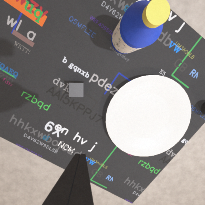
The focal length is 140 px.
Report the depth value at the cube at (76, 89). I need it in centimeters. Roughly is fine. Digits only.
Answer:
32
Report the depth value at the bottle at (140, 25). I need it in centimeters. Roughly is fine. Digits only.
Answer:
19
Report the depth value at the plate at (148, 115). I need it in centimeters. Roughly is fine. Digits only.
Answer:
38
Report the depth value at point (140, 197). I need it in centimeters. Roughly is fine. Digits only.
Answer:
140
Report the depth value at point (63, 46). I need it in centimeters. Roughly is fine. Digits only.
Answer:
32
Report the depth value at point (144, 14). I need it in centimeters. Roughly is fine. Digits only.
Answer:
17
